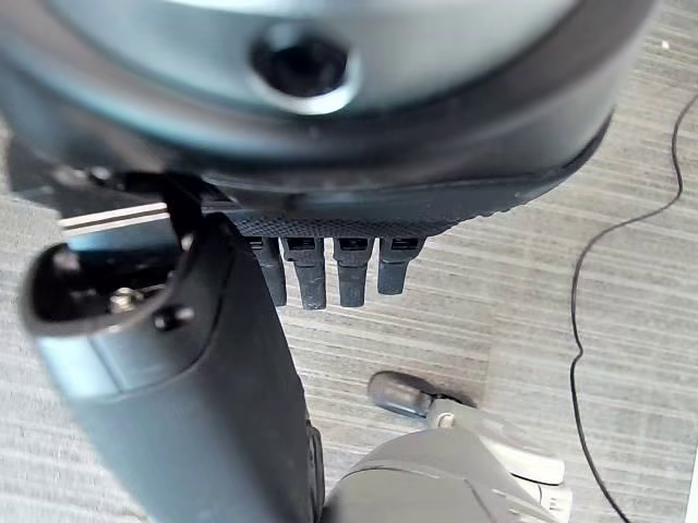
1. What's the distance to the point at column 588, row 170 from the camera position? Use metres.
The camera is 0.678 metres from the point at column 588, row 170.
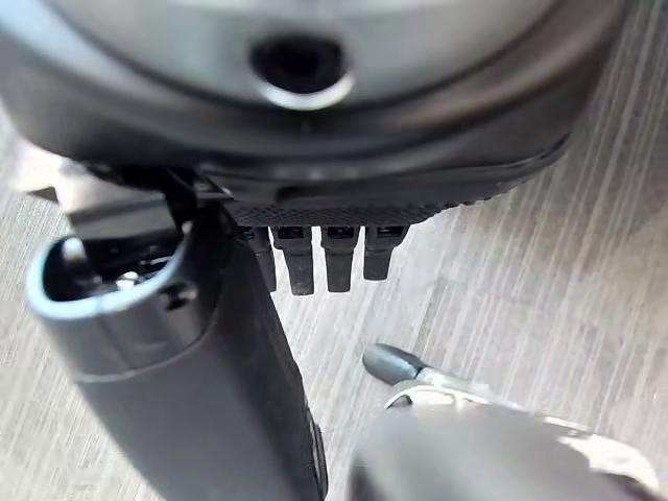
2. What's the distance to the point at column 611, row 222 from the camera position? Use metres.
The camera is 0.575 metres from the point at column 611, row 222.
